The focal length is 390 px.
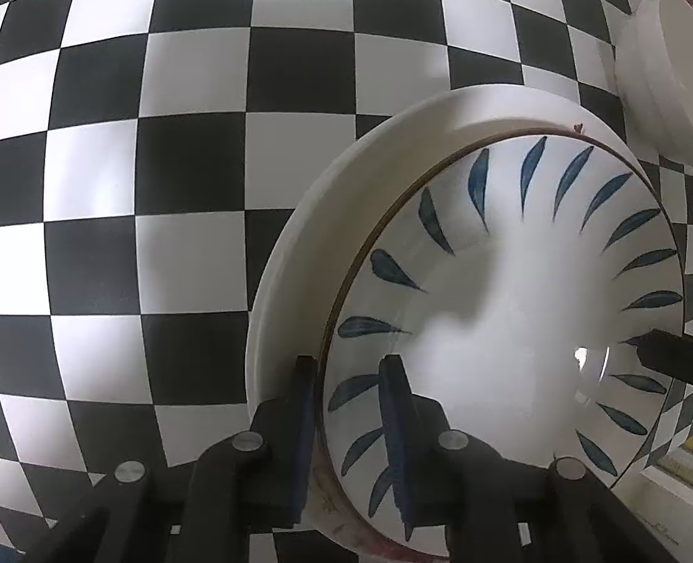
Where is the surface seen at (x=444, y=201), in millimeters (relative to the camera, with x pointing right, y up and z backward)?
(30, 25, -116)

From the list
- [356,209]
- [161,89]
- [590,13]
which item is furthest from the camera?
[590,13]

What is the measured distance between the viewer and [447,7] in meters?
0.14

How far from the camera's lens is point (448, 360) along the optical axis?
136mm

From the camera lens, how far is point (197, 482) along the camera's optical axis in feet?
0.20

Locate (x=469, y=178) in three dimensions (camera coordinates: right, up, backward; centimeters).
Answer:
(3.9, 3.2, -11.6)

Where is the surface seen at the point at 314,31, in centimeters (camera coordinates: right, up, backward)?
(-1.2, 9.6, -12.8)

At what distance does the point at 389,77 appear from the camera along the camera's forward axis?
13.7cm

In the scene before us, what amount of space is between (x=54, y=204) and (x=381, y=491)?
155 millimetres

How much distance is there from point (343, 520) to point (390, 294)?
0.247 ft

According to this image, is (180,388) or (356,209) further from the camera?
(180,388)

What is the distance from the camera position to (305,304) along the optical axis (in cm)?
9.9

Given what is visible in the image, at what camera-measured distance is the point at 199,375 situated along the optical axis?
137mm

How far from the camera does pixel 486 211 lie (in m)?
0.13

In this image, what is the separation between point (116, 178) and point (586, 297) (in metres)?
0.19

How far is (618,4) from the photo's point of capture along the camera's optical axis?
0.536 feet

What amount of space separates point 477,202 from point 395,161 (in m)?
0.04

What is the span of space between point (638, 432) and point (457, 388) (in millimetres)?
104

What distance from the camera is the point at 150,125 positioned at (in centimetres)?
11.9

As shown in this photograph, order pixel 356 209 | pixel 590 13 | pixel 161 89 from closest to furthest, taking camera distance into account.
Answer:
pixel 356 209 < pixel 161 89 < pixel 590 13

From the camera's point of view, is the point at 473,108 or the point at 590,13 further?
the point at 590,13
